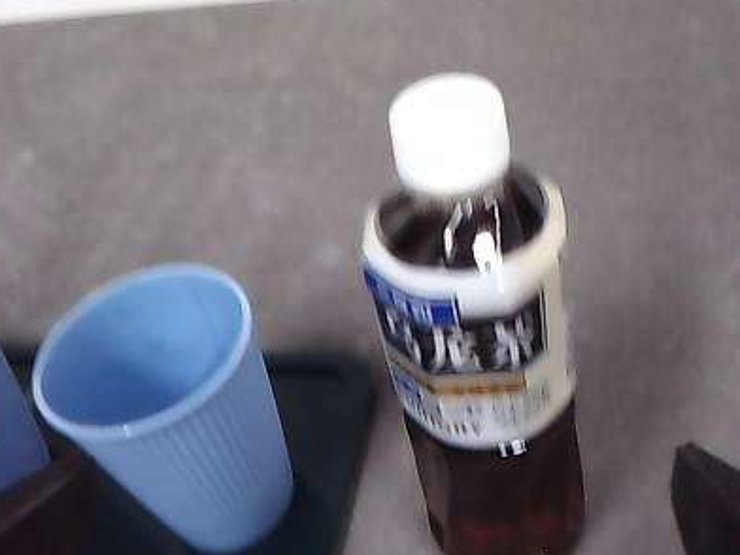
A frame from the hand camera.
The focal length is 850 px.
To fit around the white cap, the fingers should spread 3 cm.
From the viewpoint of this photo, the white cap is 21 cm away.
